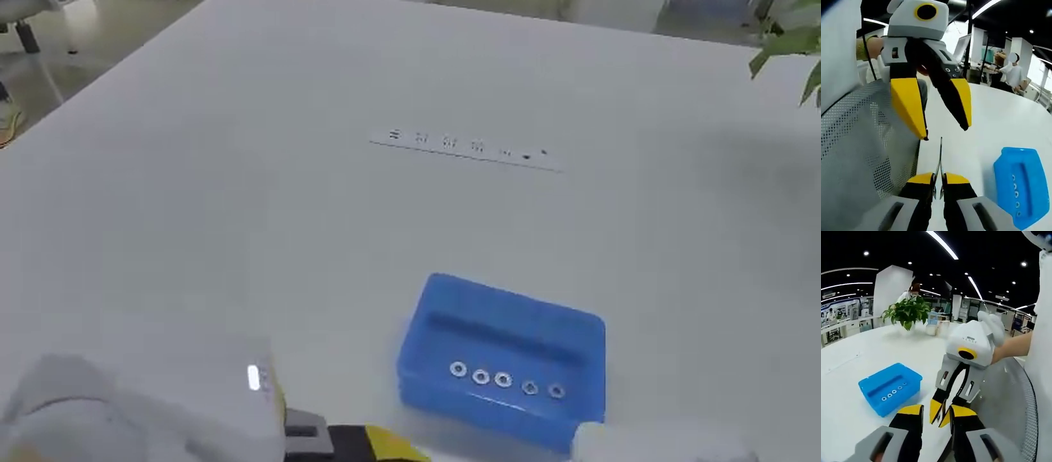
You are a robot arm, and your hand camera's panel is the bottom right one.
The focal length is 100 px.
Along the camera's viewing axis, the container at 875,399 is 23 centimeters out.
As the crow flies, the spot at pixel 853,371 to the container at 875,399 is 21 centimeters.
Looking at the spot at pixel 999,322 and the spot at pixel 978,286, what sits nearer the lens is the spot at pixel 999,322.
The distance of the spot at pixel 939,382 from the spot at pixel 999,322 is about 14 centimeters.
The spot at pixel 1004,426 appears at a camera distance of 13 centimeters.
